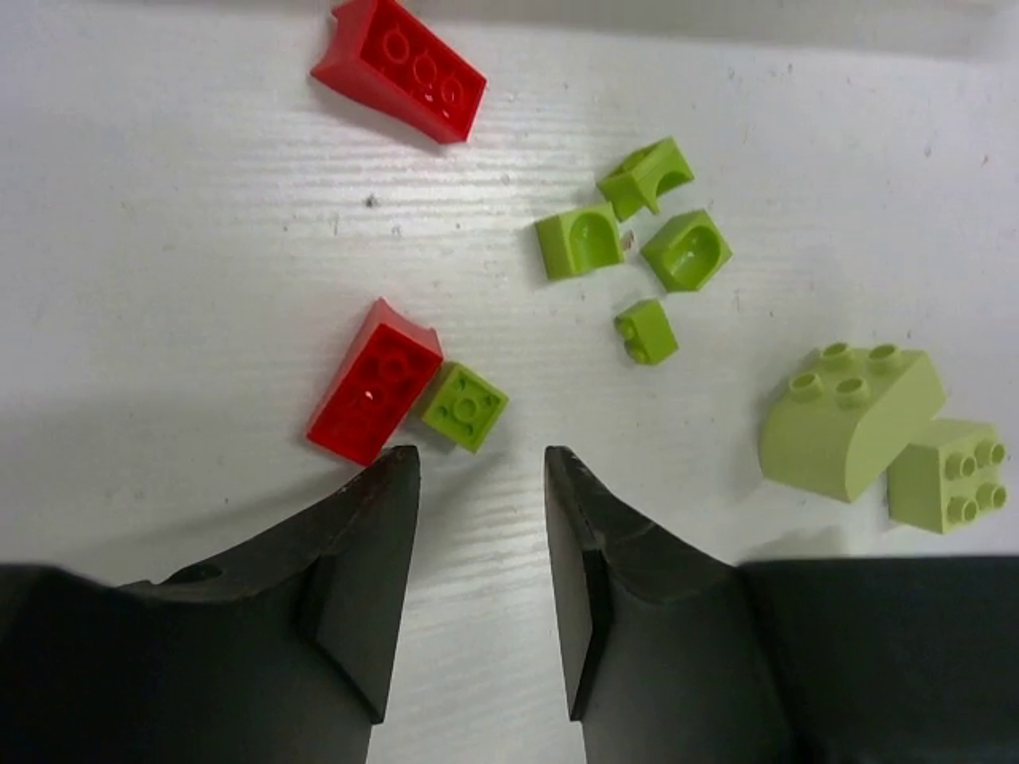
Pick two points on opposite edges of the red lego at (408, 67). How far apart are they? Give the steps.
Actual size ≈ 3.3 cm
Edges: (337, 31), (479, 103)
Size in the image = sqrt((479 - 337)^2 + (103 - 31)^2) = 159 px
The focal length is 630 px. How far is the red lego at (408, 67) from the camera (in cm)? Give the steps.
Distance from the camera = focal length * actual size / size in the image = 630 * 3.3 / 159 = 13.1 cm
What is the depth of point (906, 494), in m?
0.22
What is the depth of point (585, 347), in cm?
17.0
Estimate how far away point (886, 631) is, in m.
0.03
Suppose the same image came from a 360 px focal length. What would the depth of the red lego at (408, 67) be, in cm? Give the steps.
Distance from the camera = focal length * actual size / size in the image = 360 * 3.3 / 159 = 7.5 cm
